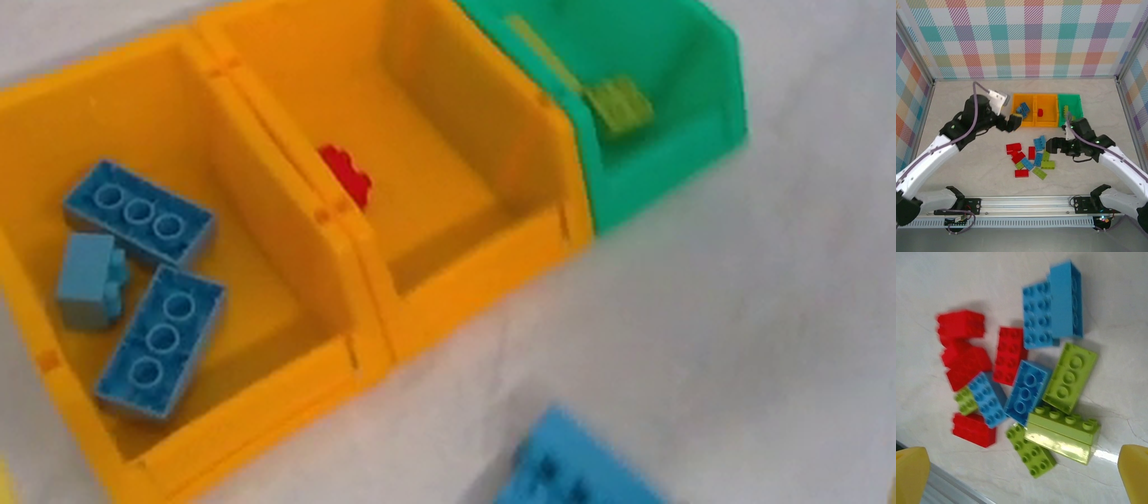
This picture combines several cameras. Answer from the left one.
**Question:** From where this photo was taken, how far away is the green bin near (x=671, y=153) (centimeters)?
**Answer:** The green bin near (x=671, y=153) sits about 45.7cm away.

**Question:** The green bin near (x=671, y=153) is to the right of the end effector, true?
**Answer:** yes

